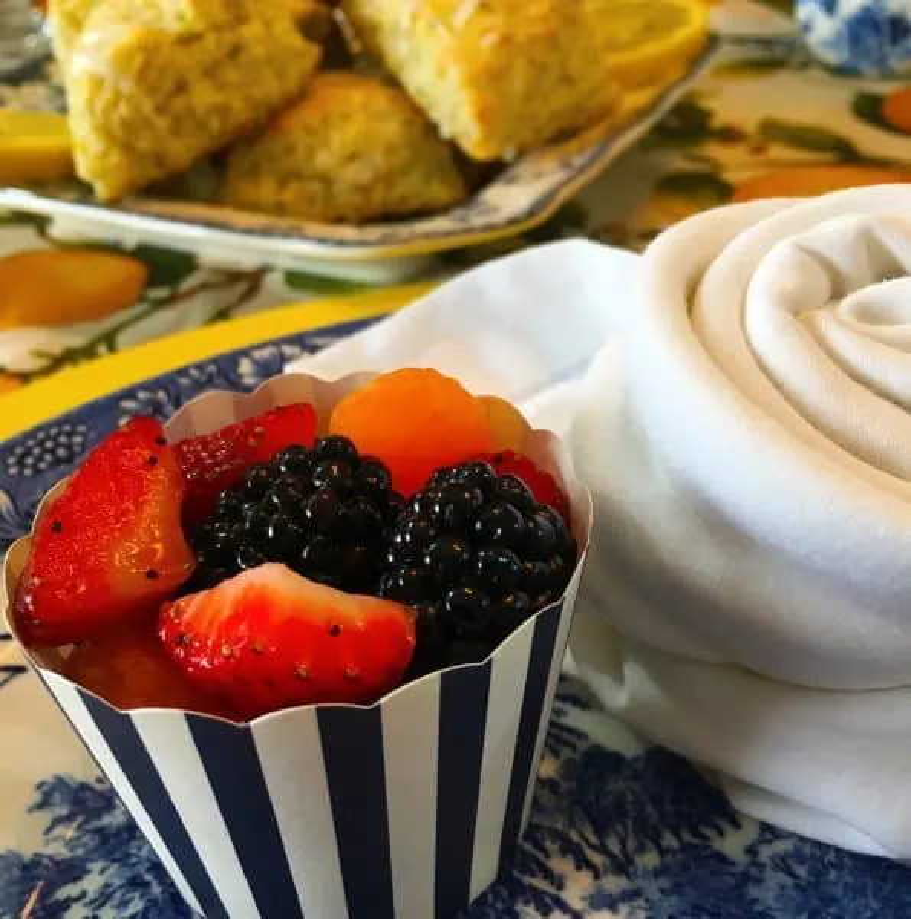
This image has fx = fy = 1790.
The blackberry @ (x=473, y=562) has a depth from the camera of 8.4 inches.
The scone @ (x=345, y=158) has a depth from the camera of 14.7 inches.
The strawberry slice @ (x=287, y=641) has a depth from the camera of 8.0 inches.
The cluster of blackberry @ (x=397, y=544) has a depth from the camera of 8.5 inches.
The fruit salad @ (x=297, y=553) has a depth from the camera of 8.5 inches.
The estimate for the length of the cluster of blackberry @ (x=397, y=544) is 1.7 inches.
